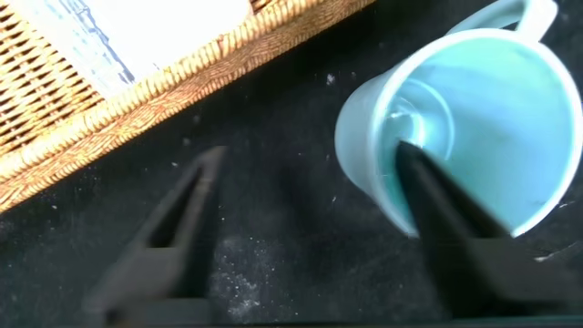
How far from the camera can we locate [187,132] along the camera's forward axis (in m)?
0.190

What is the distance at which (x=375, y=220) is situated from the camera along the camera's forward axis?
205 millimetres

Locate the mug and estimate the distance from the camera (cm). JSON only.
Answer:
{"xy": [493, 100], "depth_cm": 13.5}

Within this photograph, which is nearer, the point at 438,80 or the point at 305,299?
the point at 438,80

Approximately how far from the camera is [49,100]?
0.177m

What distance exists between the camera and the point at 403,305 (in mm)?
214

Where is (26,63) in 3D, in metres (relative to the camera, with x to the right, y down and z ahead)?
(-0.155, -0.059, 0.174)

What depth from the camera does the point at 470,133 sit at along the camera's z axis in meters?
0.155

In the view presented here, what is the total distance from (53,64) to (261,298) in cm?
20.0

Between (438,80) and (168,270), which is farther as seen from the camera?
(438,80)

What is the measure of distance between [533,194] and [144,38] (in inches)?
7.95

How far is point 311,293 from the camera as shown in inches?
8.20

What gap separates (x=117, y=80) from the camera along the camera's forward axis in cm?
16.8

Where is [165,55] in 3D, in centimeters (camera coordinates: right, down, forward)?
(-6.9, -6.2, 16.8)

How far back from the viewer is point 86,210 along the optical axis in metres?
0.192

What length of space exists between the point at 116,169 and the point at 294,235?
0.412 feet

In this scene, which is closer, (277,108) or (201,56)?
(201,56)

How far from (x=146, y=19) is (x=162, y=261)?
5.73 inches
